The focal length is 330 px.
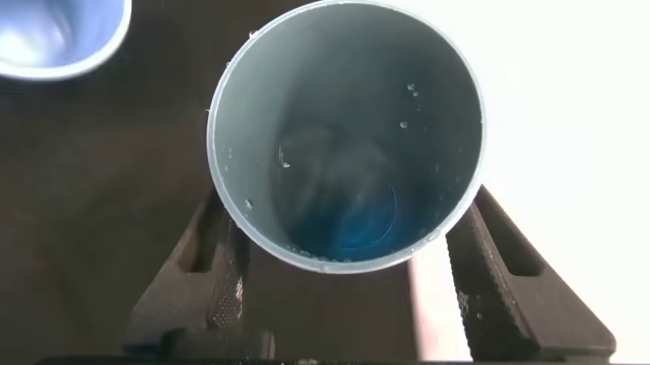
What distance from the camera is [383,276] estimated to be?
1.624 feet

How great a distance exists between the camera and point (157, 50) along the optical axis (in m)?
0.245

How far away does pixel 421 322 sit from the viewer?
2.012 ft

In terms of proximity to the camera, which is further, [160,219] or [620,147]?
[620,147]

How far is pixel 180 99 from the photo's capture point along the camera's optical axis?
0.261 metres

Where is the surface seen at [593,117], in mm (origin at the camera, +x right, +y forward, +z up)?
(350, 421, 89)

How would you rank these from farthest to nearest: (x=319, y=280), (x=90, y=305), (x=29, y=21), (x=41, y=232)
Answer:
1. (x=319, y=280)
2. (x=90, y=305)
3. (x=41, y=232)
4. (x=29, y=21)

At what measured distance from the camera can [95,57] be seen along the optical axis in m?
0.142

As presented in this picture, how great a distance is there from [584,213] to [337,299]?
0.342 metres

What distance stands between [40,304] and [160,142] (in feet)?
0.454

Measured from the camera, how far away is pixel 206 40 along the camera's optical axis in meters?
0.268

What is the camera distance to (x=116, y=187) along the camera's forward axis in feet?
0.795

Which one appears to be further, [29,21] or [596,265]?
[596,265]

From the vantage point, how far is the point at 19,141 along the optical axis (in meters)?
0.204

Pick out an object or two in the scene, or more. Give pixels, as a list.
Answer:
- teal cup (345, 132)
- little water (349, 219)

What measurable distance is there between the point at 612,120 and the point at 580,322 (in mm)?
491

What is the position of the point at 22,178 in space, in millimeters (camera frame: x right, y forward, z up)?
(-191, 207, 5)

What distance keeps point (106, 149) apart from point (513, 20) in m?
0.479
